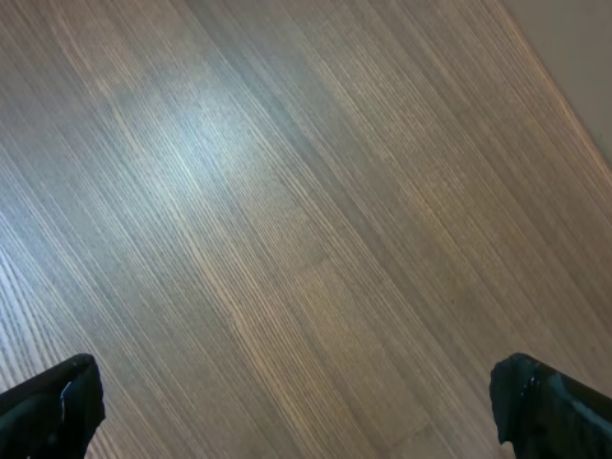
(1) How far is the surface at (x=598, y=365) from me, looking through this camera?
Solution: It's roughly 37 cm from the lens.
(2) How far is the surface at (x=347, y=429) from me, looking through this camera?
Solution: It's roughly 34 cm from the lens.
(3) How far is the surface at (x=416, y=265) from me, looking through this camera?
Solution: It's roughly 36 cm from the lens.
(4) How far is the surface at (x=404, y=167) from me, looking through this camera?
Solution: It's roughly 37 cm from the lens.
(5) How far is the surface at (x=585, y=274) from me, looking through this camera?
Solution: It's roughly 38 cm from the lens.
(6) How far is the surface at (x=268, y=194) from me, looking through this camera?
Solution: It's roughly 36 cm from the lens.
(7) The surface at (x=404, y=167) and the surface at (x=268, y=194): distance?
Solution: My estimate is 12 cm.
